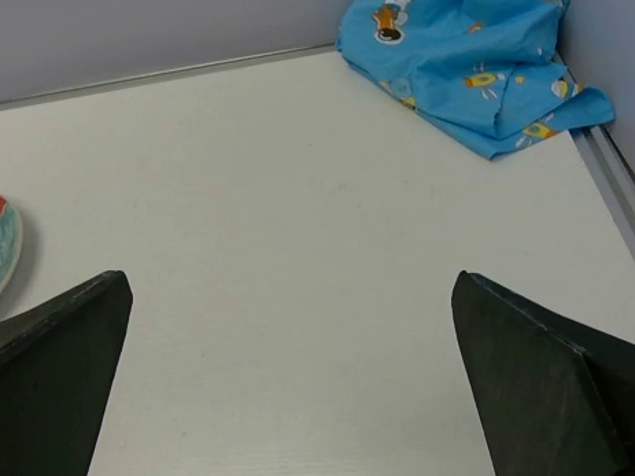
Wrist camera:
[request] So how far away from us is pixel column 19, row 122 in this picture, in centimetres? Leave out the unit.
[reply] 71.6
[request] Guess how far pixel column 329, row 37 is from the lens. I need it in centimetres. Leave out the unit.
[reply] 73.1
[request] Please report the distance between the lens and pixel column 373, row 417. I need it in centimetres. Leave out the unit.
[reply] 43.4
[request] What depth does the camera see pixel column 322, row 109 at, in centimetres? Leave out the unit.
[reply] 63.9
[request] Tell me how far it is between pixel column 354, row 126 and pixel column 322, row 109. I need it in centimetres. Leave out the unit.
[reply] 5.1
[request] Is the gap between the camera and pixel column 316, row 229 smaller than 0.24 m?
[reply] no
